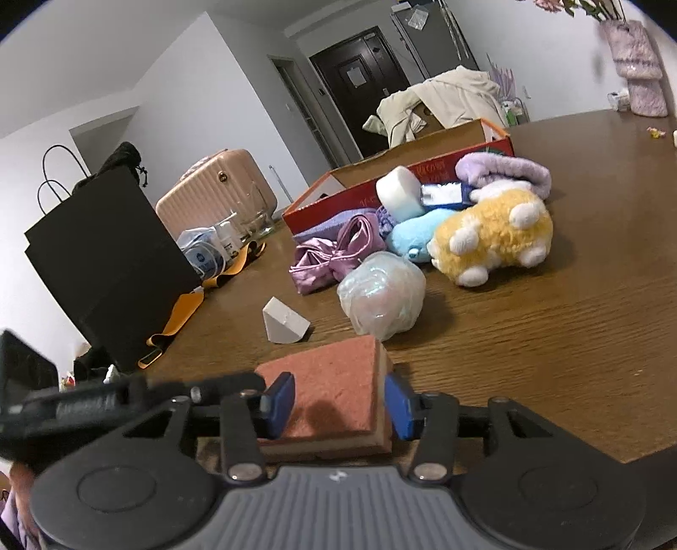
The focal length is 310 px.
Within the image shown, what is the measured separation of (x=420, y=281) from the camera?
0.711 feet

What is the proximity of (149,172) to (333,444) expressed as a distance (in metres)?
4.12

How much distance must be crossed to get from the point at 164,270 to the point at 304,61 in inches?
184.70

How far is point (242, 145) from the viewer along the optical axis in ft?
8.96

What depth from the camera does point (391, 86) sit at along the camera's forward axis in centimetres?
377.6

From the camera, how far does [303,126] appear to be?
3.12 meters

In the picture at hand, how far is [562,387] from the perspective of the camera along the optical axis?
132 millimetres

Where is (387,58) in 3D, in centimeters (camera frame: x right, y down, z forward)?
(69.1, -359.6, 349.3)

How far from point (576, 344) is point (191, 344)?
1.480 ft

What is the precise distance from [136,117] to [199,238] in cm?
350.4

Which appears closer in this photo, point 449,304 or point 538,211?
point 538,211

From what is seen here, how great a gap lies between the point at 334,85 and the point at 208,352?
4.93m

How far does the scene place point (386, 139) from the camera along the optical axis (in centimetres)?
430.8

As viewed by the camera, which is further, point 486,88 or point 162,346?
point 486,88

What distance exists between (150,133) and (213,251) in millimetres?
3371

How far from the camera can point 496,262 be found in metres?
0.21

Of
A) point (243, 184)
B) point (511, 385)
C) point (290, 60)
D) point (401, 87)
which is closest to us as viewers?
point (511, 385)

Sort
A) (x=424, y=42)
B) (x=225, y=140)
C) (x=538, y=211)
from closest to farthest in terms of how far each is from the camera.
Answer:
(x=538, y=211) < (x=424, y=42) < (x=225, y=140)

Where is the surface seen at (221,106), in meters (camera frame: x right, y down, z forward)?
(-1.166, -1.959, 2.490)

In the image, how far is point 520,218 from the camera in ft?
0.62

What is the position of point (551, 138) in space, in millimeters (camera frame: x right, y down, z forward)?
(400, -317, 432)

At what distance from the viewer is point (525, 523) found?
1.46 inches

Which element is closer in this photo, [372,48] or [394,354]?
[394,354]
